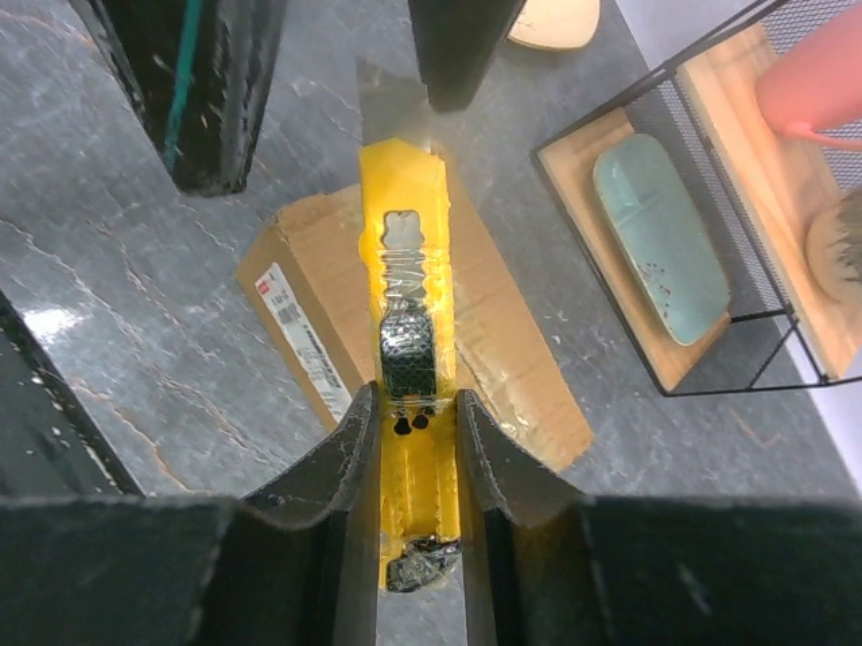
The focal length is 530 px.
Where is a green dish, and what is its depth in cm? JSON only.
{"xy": [656, 225], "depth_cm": 56.6}
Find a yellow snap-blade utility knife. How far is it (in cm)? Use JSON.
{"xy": [406, 198], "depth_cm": 13.4}
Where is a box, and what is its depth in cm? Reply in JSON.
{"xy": [301, 275], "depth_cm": 25.7}
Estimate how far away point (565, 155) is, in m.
0.534
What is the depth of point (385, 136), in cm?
13.2
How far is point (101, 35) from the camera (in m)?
0.074
